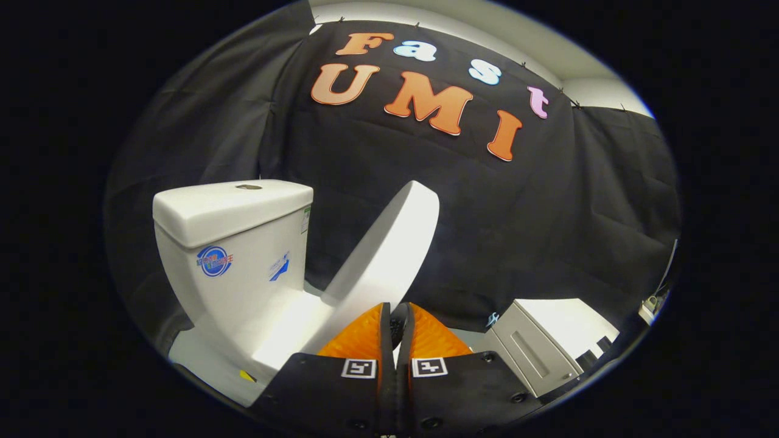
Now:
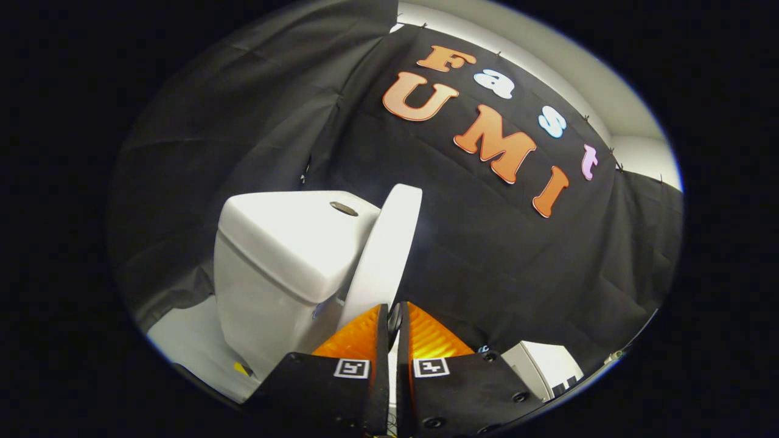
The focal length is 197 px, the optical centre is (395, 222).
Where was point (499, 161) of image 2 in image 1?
[437, 117]
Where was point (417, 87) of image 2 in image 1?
[340, 74]
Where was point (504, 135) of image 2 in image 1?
[435, 92]
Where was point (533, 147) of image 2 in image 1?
[470, 97]
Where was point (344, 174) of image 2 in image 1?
[294, 172]
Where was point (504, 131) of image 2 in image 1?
[434, 89]
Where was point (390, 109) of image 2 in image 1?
[319, 100]
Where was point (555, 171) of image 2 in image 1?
[502, 115]
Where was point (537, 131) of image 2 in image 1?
[470, 82]
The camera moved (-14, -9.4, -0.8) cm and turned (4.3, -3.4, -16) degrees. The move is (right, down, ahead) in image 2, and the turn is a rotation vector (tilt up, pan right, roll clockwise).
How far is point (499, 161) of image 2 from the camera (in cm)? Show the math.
Same point in image 1: (437, 117)
Lens distortion: too large to triangulate
Estimated depth ≈ 94.6 cm
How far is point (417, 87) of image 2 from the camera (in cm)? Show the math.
Same point in image 1: (340, 74)
Lens distortion: too large to triangulate
Estimated depth ≈ 94.2 cm
